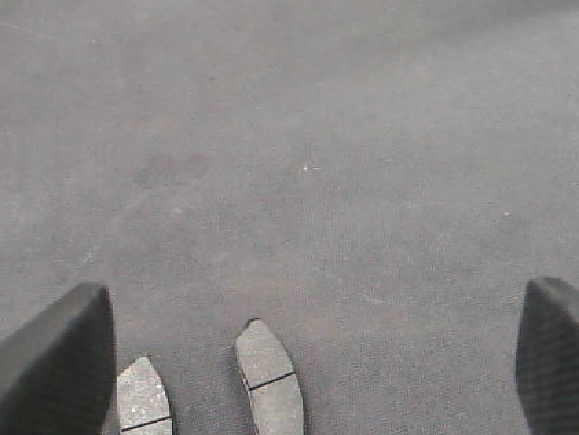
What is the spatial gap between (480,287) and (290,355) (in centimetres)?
15.3

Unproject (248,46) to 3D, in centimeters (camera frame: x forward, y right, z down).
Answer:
(75.0, -4.6, -19.2)

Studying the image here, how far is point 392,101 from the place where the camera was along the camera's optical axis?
2.197ft

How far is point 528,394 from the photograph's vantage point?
0.122 m

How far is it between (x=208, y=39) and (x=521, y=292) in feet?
1.474

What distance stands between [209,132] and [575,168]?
340mm

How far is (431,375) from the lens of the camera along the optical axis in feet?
1.569

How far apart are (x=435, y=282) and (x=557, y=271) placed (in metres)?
0.095

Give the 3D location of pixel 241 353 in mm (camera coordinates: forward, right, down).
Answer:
(489, -33, 94)

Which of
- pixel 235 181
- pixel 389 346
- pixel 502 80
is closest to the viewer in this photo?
pixel 389 346

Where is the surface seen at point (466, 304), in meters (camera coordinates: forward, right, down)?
(0.511, 0.133, 0.065)

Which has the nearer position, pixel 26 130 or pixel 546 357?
pixel 546 357

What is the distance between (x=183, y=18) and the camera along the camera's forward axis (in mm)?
797

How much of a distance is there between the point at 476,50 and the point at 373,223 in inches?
10.67

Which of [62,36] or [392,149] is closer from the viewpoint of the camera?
[392,149]

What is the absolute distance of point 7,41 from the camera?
788mm

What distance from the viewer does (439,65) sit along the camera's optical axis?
702 mm

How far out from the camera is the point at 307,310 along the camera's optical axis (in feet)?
1.704

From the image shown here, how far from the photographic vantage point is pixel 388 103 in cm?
66.7

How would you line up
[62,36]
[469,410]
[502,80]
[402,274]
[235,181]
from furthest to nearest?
[62,36] → [502,80] → [235,181] → [402,274] → [469,410]

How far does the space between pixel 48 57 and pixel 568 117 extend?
1.828 ft

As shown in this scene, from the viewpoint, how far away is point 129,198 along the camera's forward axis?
61.1cm

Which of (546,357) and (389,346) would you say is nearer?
(546,357)
